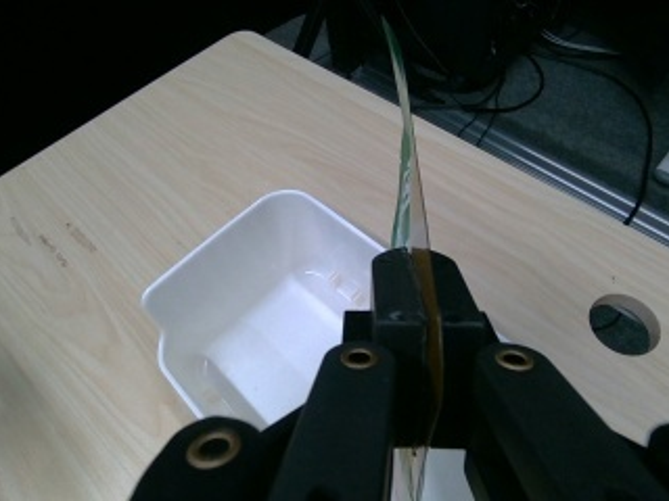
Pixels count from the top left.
Any idea how far the surface at x=30, y=174 is from the surface at x=584, y=86? Roughly is fine.
approx. 148 cm
Please tell me whether the surface at x=302, y=117 or the surface at x=477, y=422 is farther from the camera.
the surface at x=302, y=117
Distance from the surface at x=477, y=422 to the surface at x=295, y=26? Roughly is fine.
approx. 157 cm
what depth is the surface at x=339, y=97 at
Roughly is fine.
approx. 49 cm
Report the point-to-point distance between the surface at x=348, y=82 and the surface at x=302, y=117. Roughly is fine.
approx. 7 cm
Tell me: the surface at x=30, y=174 or the surface at x=295, y=26, which is nearer the camera?
the surface at x=30, y=174
How far away does the surface at x=348, y=82 sit from the point where this was shot? Roughly is fine.
approx. 50 cm
